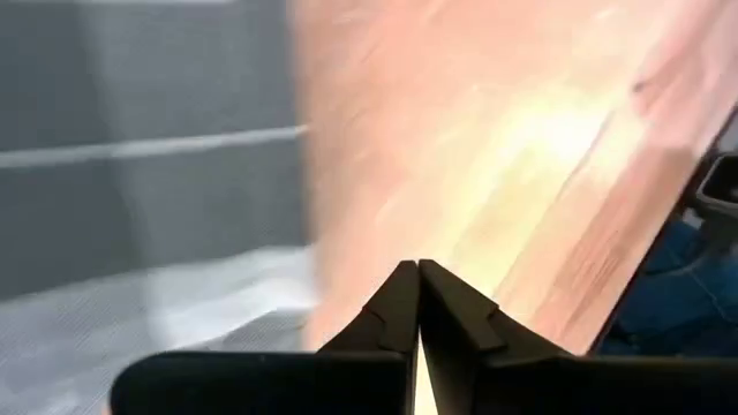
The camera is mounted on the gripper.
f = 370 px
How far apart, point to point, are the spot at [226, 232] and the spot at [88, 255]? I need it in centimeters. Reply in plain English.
The actual distance between the spot at [226, 232] and the spot at [88, 255] is close to 3.2 cm.

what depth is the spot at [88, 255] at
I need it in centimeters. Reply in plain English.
The spot at [88, 255] is at a depth of 8.8 cm.

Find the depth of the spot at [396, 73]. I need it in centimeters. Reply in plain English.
The spot at [396, 73] sits 12.0 cm from the camera.

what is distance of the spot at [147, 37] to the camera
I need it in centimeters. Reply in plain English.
The camera sees the spot at [147, 37] at a depth of 8.3 cm.

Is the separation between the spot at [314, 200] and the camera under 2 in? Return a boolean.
false

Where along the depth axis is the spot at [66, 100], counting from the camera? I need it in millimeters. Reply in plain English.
From where the picture was taken, the spot at [66, 100] is about 79 mm away.

